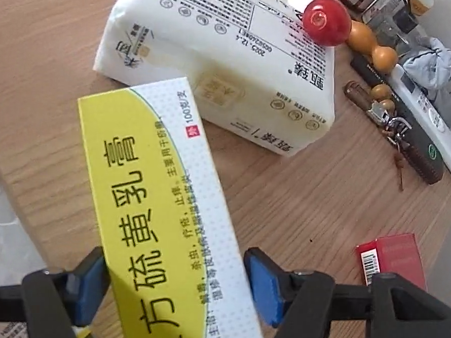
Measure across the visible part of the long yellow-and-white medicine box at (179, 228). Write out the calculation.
True span ~ 4.3 cm
Edges: (103, 248), (230, 216)
Span in the image = sqrt((230 - 103)**2 + (248 - 216)**2) = 131 px
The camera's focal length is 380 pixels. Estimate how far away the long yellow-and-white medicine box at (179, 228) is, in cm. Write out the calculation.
Depth = focal length * true span / span in the image = 380 * 4.3 / 131 = 12.5 cm
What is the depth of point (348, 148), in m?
0.278
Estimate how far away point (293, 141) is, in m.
0.220
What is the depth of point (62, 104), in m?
0.204
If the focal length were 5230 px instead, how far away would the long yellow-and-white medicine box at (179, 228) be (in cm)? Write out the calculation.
Depth = focal length * true span / span in the image = 5230 * 4.3 / 131 = 171.7 cm
